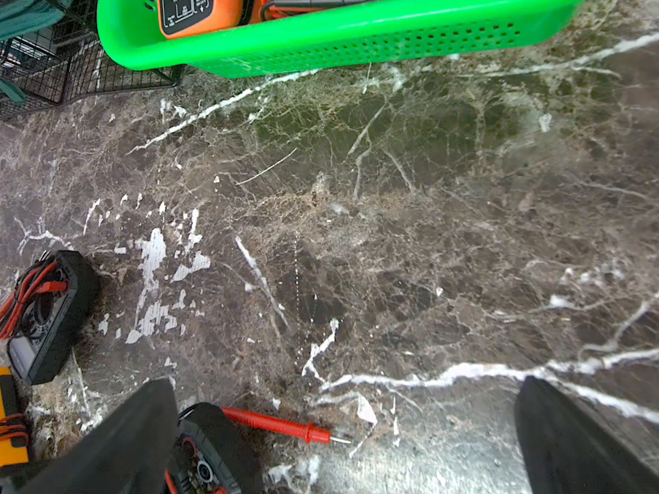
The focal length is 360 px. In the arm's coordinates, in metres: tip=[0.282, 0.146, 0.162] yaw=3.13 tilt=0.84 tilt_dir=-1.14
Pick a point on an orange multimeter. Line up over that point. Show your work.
Orange multimeter: at (198, 3)
Spot straight below the gripper: (448, 345)
Offset right in the picture ≈ -0.143 m
Offset up in the picture ≈ 0.216 m
Picture right, in the arm's axes = (cos(yaw), sin(yaw)) = (cos(3.13), sin(3.13)) = (-1.000, 0.012)
Picture up, in the arm's axes = (-sin(yaw), cos(yaw)) = (-0.012, -1.000)
Move = offset right × picture right + offset up × picture up = -0.143 × (-1.000, 0.012) + 0.216 × (-0.012, -1.000) = (0.140, -0.218) m
Goal = tip + move = (0.282, 0.146) + (0.140, -0.218) = (0.422, -0.072) m
Distance to move = √(0.140² + (-0.218)²) = 0.259 m
Lined up already (within 0.02 m)? 0.259 ≥ 0.02, so no
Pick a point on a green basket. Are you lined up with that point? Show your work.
Green basket: at (504, 12)
Spot straight below the gripper: (448, 345)
Offset right in the picture ≈ 0.050 m
Offset up in the picture ≈ 0.135 m
Picture right, in the arm's axes = (cos(yaw), sin(yaw)) = (cos(3.13), sin(3.13)) = (-1.000, 0.012)
Picture up, in the arm's axes = (-sin(yaw), cos(yaw)) = (-0.012, -1.000)
Move = offset right × picture right + offset up × picture up = 0.050 × (-1.000, 0.012) + 0.135 × (-0.012, -1.000) = (-0.052, -0.134) m
Goal = tip + move = (0.282, 0.146) + (-0.052, -0.134) = (0.230, 0.012) m
Distance to move = √((-0.052)² + (-0.134)²) = 0.144 m
Lined up (within 0.02 m)? 0.144 ≥ 0.02, so no
